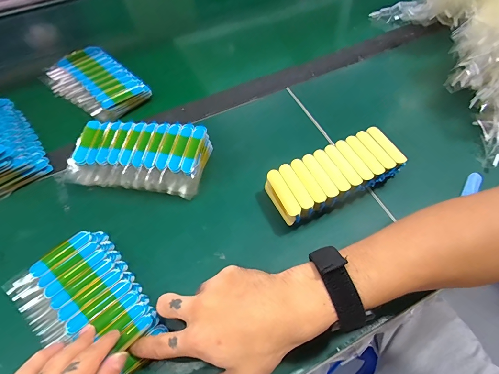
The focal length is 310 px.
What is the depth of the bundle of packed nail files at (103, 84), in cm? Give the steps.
Edges: (61, 58), (130, 111)
True size ≈ 13.0 cm
Size in pixels = √((130 − 61)² + (111 − 58)²) = 87 px
Depth = focal length × true size ÷ size in pixels = 310 × 13.0 ÷ 87 = 46.3 cm
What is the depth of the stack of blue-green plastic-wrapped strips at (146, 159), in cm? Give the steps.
Edges: (75, 146), (206, 163)
True size ≈ 16.4 cm
Size in pixels = √((206 − 75)² + (163 − 146)²) = 132 px
Depth = focal length × true size ÷ size in pixels = 310 × 16.4 ÷ 132 = 38.5 cm
